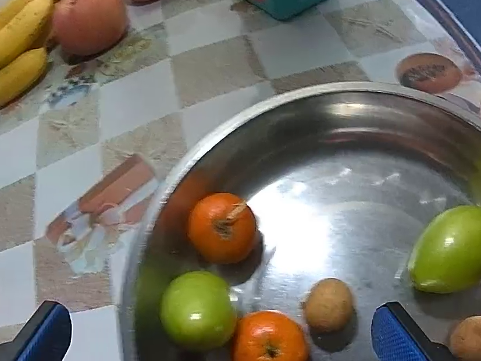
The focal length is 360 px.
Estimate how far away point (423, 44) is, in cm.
21.9
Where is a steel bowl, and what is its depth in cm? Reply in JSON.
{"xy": [344, 171], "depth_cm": 19.9}
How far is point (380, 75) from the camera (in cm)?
21.8
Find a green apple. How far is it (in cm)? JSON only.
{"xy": [199, 315], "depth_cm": 14.1}
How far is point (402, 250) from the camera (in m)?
0.17
